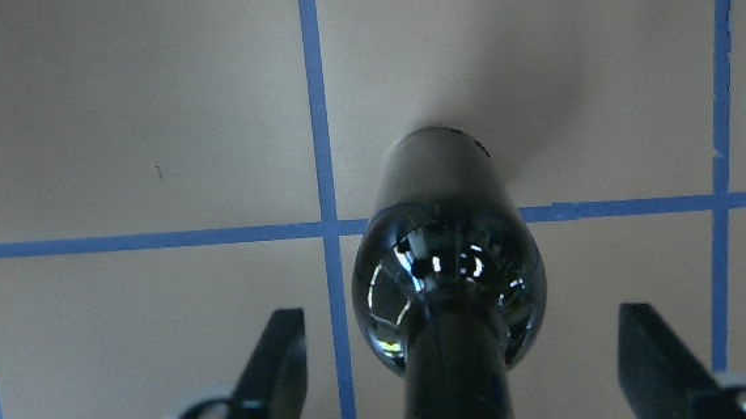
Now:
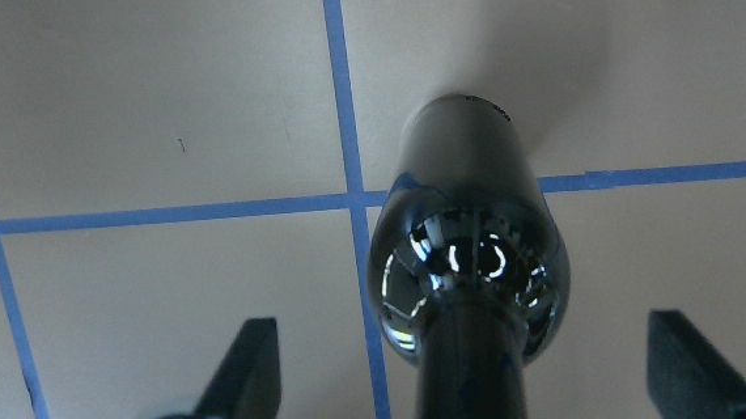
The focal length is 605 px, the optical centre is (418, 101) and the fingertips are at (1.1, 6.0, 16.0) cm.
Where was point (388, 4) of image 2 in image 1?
[365, 39]
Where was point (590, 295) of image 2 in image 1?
[561, 323]
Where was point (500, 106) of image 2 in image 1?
[476, 139]
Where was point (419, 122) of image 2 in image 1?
[397, 151]
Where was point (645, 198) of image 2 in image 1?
[611, 229]
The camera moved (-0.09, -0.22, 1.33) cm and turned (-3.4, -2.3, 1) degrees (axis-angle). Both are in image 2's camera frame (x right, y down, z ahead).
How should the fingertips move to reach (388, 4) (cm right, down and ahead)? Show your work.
Match in image 1: (365, 39)
Lens distortion: small
With the camera's turn undone = (365, 39) rotated by (3.4, 2.3, -1) degrees = (388, 3)
Shift in y = 3 - 4 = -1 px, too small to triangulate
Depth by eye ≈ 34.2 cm
Right of the camera = (x - centre x) * depth / focal length = (388 - 418) * 34.2 / 605 = -1.7 cm
Down from the camera = (y - centre y) * depth / focal length = (4 - 101) * 34.2 / 605 = -5.5 cm
From the fingertips = (right, down, depth) - fingertips = (-1.7, -5.5, 34.2) - (1.1, 6.0, 16.0) = (-2.8, -11.5, 18.2) cm
Between the fingers? no
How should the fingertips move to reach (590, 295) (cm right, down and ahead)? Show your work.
Match in image 1: (561, 323)
Lens distortion: small, but the point shifts too little to triangulate reliably
Depth by eye ≈ 37.5 cm
Right of the camera = (x - centre x) * depth / focal length = (590 - 418) * 37.5 / 605 = 10.7 cm
Down from the camera = (y - centre y) * depth / focal length = (295 - 101) * 37.5 / 605 = 12.0 cm
From the fingertips = (right, down, depth) - fingertips = (10.7, 12.0, 37.5) - (1.1, 6.0, 16.0) = (9.6, 6.0, 21.5) cm
Between the fingers? no
